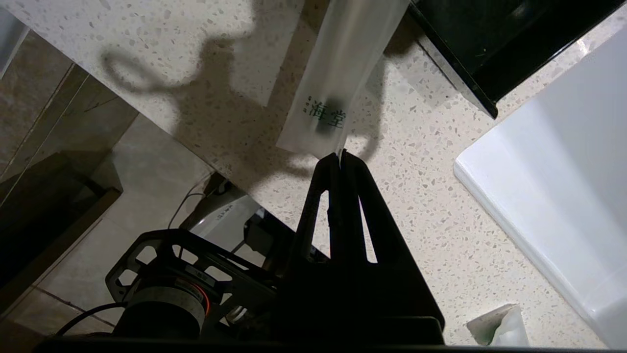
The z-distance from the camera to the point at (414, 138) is 23.7 cm.
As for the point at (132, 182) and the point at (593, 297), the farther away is the point at (132, 182).
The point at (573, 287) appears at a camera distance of 33.0 cm.
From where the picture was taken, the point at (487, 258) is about 29.4 cm away.
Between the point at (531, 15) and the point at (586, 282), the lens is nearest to the point at (531, 15).
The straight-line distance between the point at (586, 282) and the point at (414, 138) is 26.4 cm.
